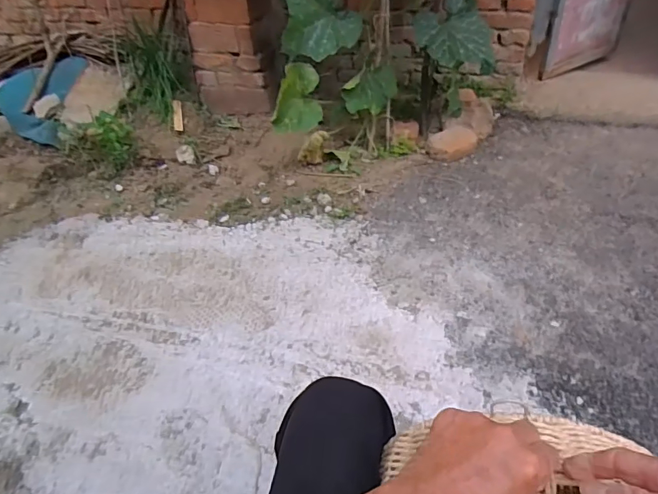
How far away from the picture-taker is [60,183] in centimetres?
189.3

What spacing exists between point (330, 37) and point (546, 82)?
1313 millimetres

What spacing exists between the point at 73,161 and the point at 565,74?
238.4 cm

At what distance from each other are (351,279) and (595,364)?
0.648 meters

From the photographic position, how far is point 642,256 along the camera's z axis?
1.310 m

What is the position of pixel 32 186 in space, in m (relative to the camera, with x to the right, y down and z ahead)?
(-1.170, -0.239, 1.878)

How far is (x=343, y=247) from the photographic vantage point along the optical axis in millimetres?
1417

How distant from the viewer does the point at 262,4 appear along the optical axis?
2113mm

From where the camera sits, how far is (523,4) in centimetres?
196.9

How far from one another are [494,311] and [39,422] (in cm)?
110.4

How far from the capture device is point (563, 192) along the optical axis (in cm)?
158.2

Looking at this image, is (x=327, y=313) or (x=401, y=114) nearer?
(x=327, y=313)

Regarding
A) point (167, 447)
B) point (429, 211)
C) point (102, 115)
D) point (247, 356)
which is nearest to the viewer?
point (167, 447)

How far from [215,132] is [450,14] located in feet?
3.725

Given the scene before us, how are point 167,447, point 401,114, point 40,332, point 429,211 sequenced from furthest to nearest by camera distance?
1. point 401,114
2. point 429,211
3. point 40,332
4. point 167,447

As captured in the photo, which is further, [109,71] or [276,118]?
[109,71]

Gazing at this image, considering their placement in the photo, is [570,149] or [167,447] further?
[570,149]

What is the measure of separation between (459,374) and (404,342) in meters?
0.153

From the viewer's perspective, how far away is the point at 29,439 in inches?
39.83

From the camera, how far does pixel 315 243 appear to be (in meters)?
1.443

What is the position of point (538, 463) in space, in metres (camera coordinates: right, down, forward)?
(0.138, 0.142, 0.291)

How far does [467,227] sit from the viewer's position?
1455 millimetres

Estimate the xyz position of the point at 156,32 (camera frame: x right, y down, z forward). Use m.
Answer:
(-0.838, -1.046, 2.281)
